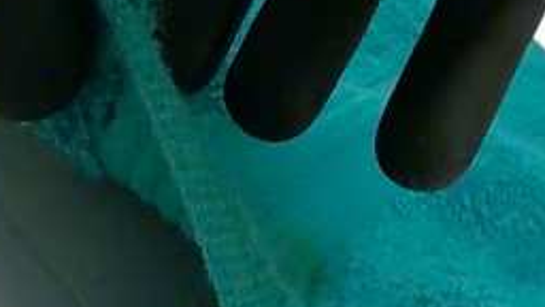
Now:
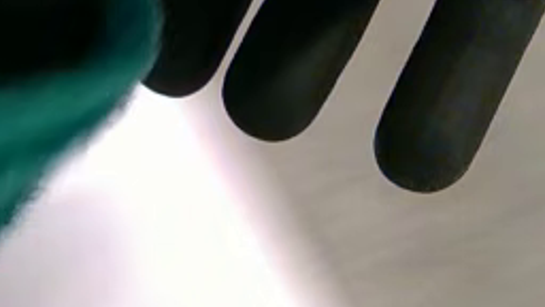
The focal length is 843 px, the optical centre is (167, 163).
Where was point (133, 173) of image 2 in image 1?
out of view
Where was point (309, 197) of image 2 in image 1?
out of view
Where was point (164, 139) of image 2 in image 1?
out of view
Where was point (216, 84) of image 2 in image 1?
out of view
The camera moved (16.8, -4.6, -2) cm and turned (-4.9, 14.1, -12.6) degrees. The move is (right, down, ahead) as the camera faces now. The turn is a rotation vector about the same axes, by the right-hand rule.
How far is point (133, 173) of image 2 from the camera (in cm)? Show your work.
Match in image 1: out of view, so can't triangulate
Depth by eye: about 54.8 cm
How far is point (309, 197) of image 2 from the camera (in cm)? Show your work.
Match in image 1: out of view, so can't triangulate
Depth by eye: about 63.1 cm
